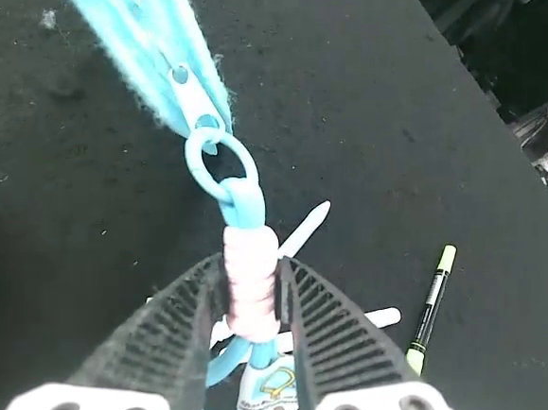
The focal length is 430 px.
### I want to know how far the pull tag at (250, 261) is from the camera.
0.129 meters

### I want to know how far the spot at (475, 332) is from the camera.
0.351 meters

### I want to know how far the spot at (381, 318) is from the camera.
0.323 meters

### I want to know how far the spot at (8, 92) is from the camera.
0.278 meters

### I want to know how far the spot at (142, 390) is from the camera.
0.083 meters

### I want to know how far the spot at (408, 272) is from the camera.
0.345 meters

